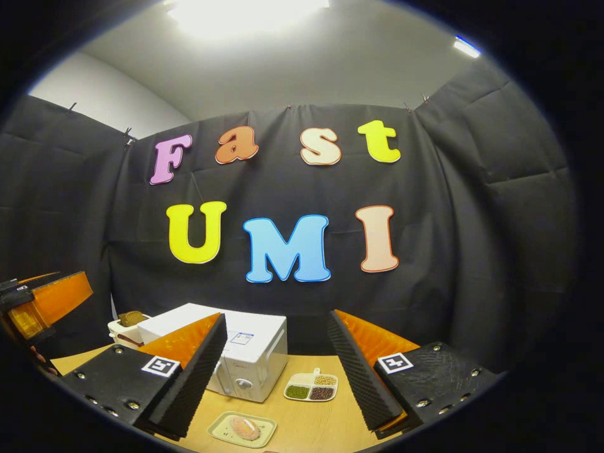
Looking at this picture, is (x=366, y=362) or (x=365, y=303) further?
(x=365, y=303)

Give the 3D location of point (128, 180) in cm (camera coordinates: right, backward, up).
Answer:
(-105.0, -86.6, 33.6)

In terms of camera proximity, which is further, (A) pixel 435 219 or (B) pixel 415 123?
(B) pixel 415 123

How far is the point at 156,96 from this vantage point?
1537mm

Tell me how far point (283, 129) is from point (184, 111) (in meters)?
2.18

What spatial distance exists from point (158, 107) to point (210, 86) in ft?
2.52

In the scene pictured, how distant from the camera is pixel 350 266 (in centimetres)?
75.0

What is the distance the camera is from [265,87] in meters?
1.72

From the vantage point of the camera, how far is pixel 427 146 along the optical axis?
766 mm

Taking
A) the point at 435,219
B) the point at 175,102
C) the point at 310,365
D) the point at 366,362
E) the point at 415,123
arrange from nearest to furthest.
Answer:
the point at 366,362 → the point at 310,365 → the point at 435,219 → the point at 415,123 → the point at 175,102

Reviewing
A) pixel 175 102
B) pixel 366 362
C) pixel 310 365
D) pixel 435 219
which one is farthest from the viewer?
pixel 175 102

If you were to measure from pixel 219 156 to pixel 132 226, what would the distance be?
25.56 inches

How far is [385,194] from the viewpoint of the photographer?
784 mm

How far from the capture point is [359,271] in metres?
0.74

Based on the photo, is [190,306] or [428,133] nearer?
[190,306]

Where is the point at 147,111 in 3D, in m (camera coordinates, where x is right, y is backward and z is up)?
(-1.776, -1.484, 1.629)

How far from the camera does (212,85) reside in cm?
158.6

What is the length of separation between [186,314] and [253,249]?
389 millimetres

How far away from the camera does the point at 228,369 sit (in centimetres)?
32.5

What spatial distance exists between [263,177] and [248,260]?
0.40m

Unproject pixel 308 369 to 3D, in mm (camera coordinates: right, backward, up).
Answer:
(45, -539, -562)

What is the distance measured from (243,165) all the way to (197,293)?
0.69 metres

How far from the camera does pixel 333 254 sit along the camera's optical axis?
2.500 feet
